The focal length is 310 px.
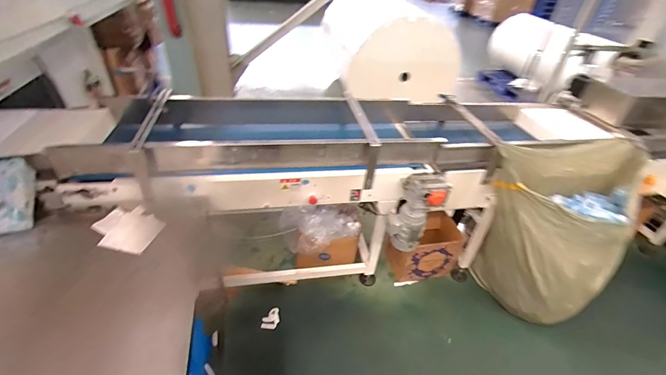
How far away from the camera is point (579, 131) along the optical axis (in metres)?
1.828

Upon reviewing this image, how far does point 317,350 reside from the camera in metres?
1.745

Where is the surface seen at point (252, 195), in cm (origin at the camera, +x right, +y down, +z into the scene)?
(-34.9, 3.4, 136.0)

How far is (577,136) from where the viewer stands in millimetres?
1815

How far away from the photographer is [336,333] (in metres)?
1.801

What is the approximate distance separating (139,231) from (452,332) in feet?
5.765

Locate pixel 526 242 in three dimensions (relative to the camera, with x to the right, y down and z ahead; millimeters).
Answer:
(937, 267, 1515)

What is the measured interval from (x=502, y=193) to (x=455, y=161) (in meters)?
0.296

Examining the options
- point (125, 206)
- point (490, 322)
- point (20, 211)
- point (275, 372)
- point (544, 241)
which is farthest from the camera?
point (490, 322)

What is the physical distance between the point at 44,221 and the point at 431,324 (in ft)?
6.418

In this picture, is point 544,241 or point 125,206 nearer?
point 125,206

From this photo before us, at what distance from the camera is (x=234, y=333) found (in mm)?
1593

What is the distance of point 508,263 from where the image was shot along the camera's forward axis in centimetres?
167.3

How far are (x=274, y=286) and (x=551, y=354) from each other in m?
1.555

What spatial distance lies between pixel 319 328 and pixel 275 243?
581 millimetres

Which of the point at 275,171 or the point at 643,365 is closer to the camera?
the point at 275,171

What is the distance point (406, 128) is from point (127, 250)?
144.3cm

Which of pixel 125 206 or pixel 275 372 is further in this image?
pixel 275 372

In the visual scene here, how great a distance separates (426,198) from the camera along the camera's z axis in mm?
1336

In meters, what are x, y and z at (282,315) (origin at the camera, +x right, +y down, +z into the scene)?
(-0.279, 0.708, 1.731)

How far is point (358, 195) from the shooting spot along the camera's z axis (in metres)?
1.476

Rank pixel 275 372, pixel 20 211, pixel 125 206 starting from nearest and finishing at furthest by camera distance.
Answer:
pixel 20 211, pixel 125 206, pixel 275 372

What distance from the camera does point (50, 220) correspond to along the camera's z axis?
3.741 ft
